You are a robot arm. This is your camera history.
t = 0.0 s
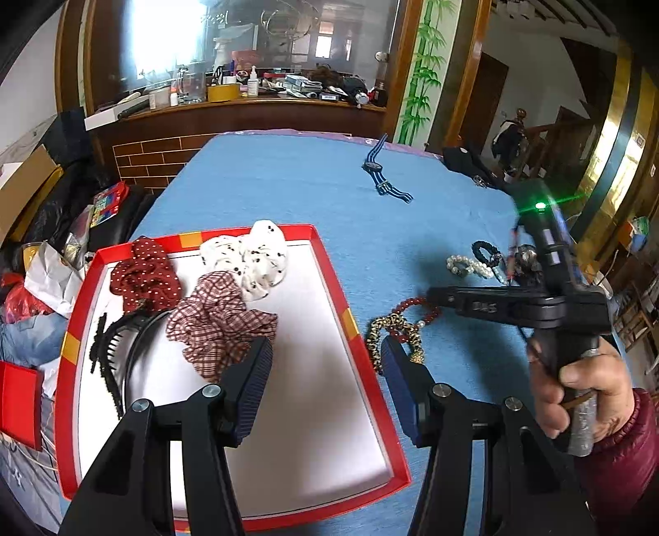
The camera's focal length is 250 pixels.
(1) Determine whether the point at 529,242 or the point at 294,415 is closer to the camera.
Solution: The point at 294,415.
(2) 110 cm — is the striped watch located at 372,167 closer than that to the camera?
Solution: Yes.
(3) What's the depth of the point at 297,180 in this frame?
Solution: Approximately 41.8 cm.
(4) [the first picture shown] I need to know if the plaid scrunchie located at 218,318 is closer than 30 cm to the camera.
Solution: Yes.
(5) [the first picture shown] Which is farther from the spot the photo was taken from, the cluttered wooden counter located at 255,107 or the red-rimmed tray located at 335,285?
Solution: The cluttered wooden counter.
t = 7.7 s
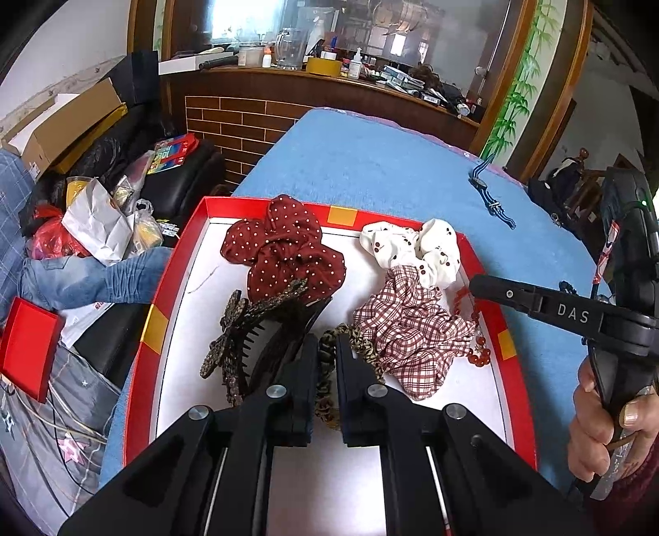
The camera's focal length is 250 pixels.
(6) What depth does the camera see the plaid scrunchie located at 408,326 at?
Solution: Approximately 15.3 cm.
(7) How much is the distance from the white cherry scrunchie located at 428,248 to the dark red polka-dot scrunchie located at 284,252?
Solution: Approximately 11.4 cm.
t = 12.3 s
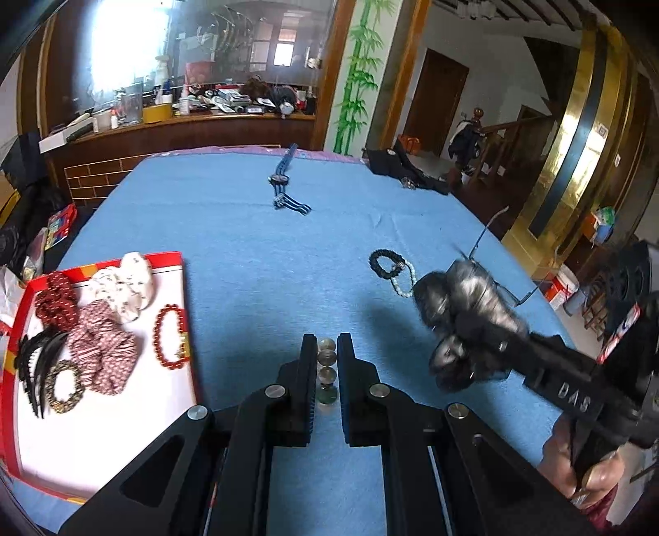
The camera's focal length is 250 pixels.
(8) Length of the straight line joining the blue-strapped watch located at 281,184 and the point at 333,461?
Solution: Approximately 47.0 cm.
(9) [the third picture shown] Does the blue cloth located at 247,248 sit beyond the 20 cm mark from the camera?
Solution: Yes.
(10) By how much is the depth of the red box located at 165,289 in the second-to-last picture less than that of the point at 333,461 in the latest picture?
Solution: 2.9 cm.
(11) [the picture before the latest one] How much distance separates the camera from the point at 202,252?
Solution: Approximately 19.1 cm.
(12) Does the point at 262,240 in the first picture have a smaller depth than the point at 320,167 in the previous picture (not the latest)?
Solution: Yes.
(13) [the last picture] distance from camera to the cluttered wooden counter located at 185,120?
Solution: Approximately 59.8 cm.
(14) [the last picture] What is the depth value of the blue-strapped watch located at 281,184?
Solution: Approximately 48.1 cm.
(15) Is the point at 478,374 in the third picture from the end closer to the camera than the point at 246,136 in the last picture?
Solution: Yes.
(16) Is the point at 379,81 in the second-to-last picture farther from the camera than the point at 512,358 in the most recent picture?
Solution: Yes.
